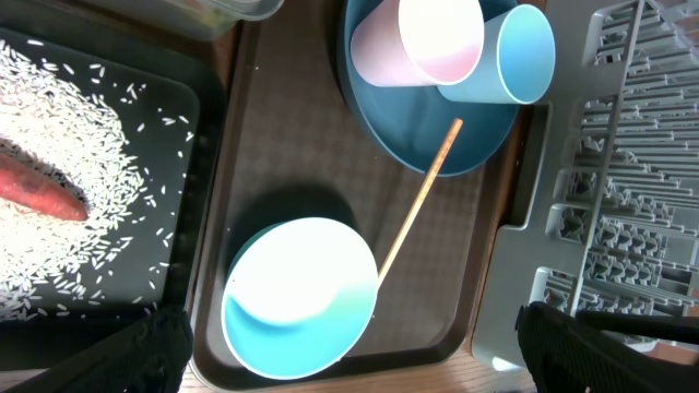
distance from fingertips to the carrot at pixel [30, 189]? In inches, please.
7.9
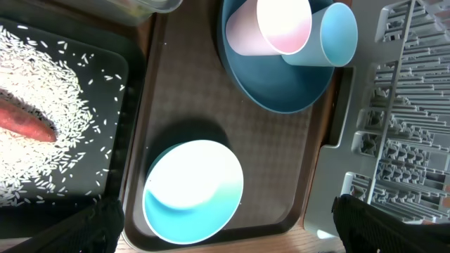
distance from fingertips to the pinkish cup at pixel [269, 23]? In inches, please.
9.3
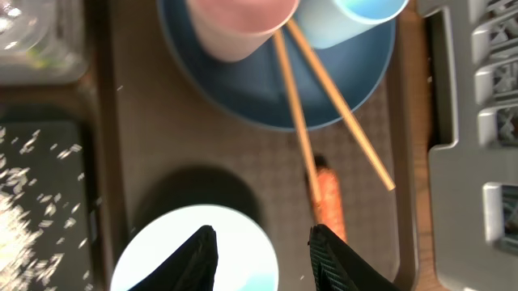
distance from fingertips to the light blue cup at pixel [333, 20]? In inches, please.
6.8
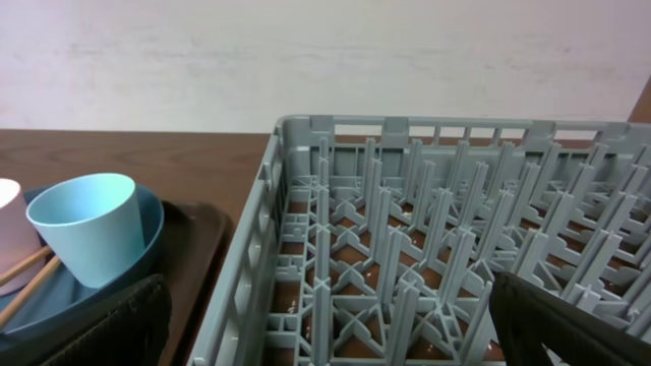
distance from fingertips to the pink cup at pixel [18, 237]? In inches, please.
12.3
